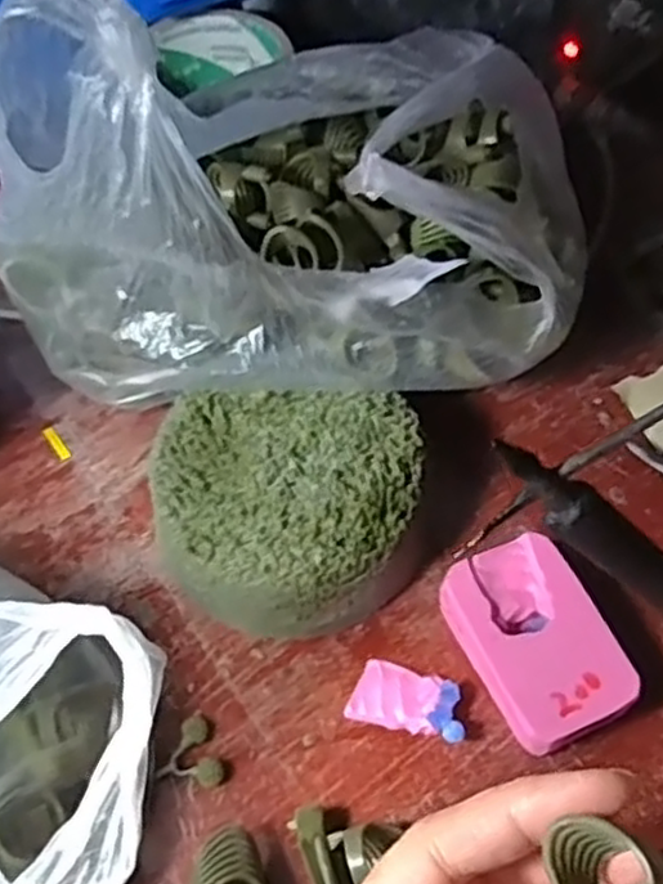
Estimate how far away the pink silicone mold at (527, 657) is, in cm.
31.8
